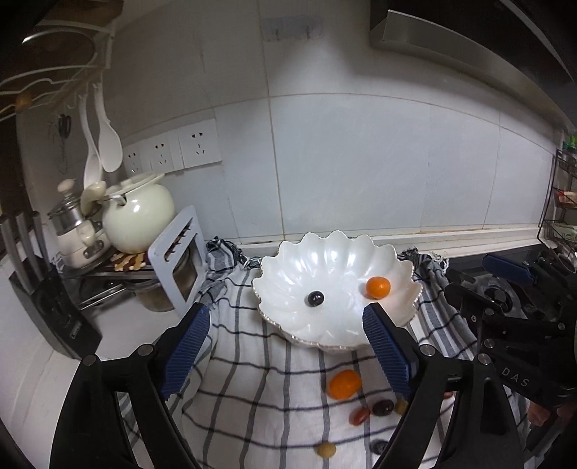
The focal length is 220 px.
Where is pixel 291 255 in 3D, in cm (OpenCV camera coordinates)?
(1.1, 2.1, 44.4)

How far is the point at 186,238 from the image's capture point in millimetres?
397

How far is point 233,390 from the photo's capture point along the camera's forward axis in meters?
0.263

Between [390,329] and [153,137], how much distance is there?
509 millimetres

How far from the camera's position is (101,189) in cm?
25.2

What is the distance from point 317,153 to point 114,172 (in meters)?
0.487

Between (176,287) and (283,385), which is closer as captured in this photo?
(283,385)

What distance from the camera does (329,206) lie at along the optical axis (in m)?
0.460

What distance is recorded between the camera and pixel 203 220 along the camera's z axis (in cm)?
48.4

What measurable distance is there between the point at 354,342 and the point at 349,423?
12.9 centimetres

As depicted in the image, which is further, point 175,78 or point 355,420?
point 175,78

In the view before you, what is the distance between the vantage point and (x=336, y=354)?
0.303 metres

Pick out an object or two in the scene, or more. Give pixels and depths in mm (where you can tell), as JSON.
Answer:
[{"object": "dark grape", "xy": [316, 299], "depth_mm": 370}, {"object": "white scalloped bowl", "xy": [335, 252], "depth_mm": 466}, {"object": "checked cloth", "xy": [252, 361], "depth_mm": 305}, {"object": "cream kettle", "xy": [139, 216], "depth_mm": 317}, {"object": "small steel pot", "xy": [74, 223]}, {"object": "jar", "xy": [180, 267]}]

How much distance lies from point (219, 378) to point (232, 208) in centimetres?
33.8

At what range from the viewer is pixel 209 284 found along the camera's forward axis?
0.426 metres

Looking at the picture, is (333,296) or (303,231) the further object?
(303,231)

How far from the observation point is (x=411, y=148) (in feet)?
1.236

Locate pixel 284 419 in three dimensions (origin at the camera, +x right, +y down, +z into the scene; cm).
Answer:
(-0.2, 22.6, 22.1)
